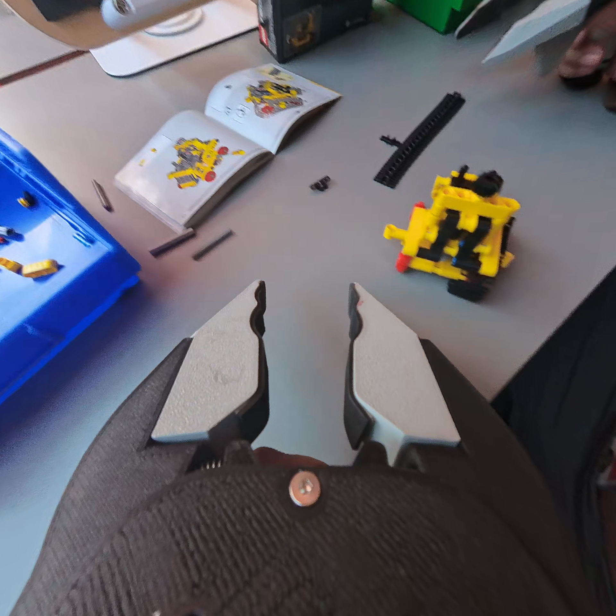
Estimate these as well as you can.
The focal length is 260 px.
Do you think the open instruction booklet located at (226, 143) or the blue parts bin located at (71, 292) is closer to the camera?
(a) the open instruction booklet
(b) the blue parts bin
b
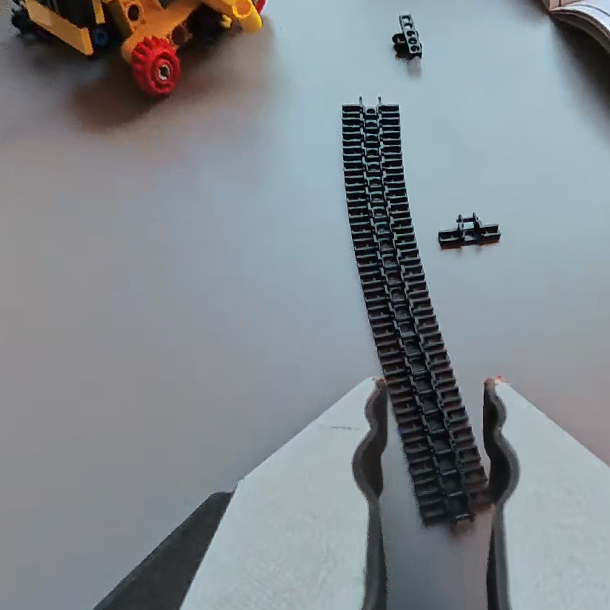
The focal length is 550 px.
Do you think the point at (428, 66) or the long black track strip located at (399, 306) is closer to the camera?
(a) the point at (428, 66)
(b) the long black track strip located at (399, 306)
b
